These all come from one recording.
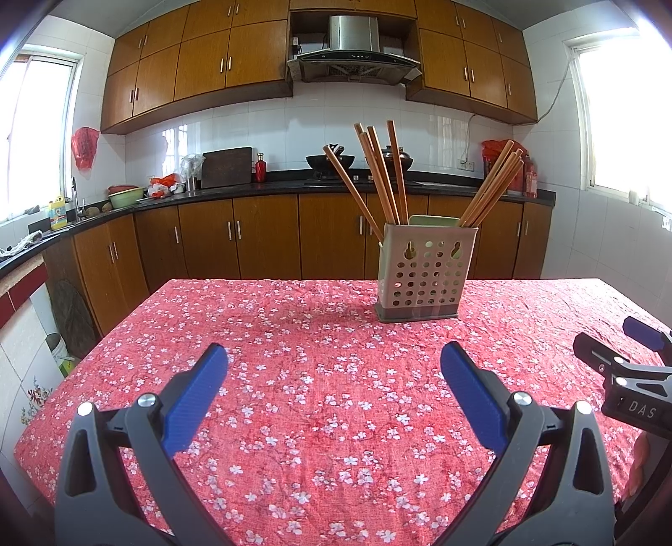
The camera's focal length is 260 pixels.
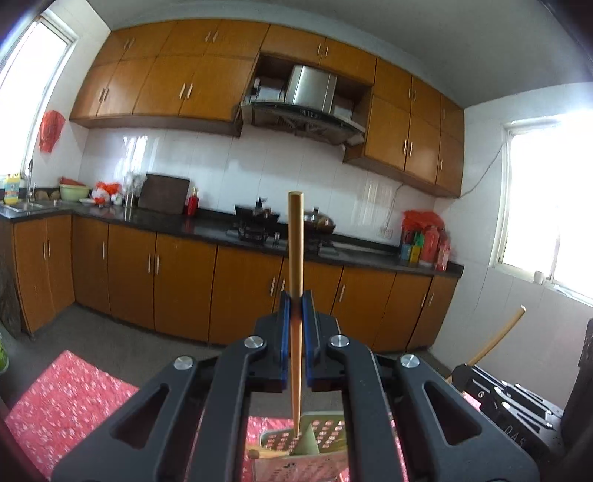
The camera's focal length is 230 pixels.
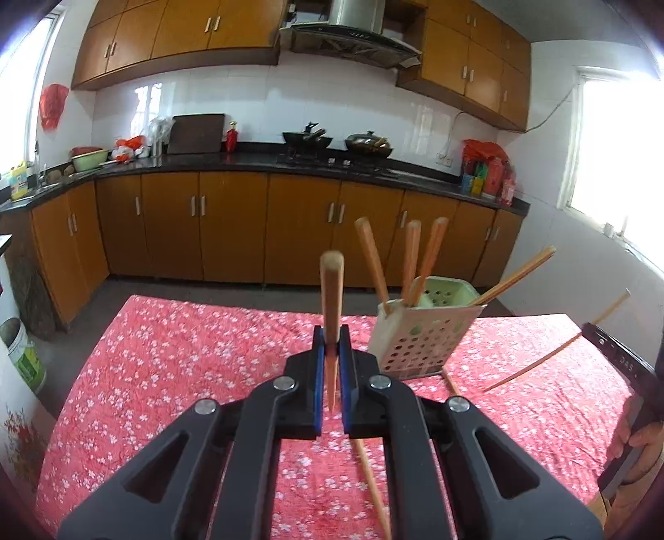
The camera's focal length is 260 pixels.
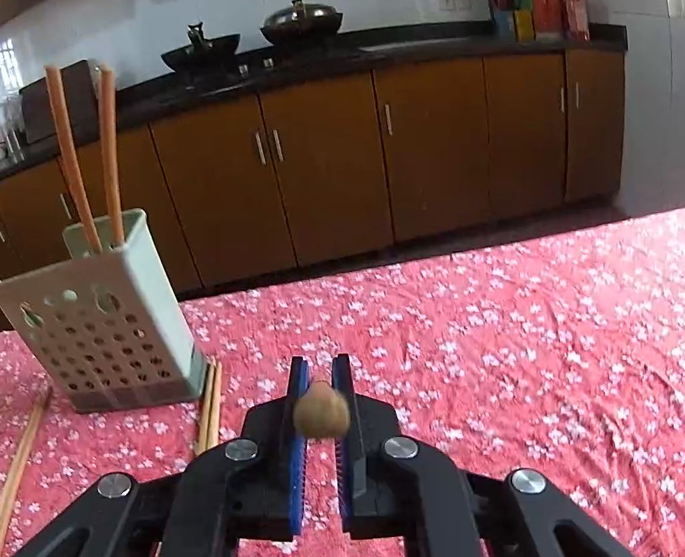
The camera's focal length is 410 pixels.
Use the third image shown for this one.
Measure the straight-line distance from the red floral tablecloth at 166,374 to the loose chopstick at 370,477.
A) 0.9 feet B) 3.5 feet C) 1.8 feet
A
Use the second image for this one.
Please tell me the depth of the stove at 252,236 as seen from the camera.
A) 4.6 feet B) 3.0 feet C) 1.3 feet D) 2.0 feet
A
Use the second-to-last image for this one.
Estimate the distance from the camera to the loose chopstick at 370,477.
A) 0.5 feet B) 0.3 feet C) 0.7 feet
C
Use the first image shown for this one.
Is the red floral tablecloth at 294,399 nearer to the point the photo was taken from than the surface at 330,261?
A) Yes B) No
A
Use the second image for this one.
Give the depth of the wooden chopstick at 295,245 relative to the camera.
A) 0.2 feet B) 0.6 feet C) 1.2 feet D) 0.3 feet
D
